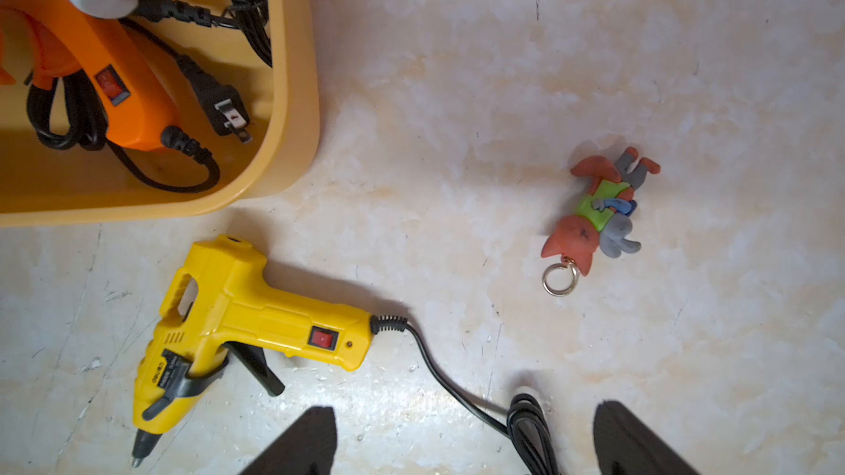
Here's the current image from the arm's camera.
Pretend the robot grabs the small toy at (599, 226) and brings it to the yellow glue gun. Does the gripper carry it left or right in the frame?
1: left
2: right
1
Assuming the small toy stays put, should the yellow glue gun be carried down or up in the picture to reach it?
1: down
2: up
2
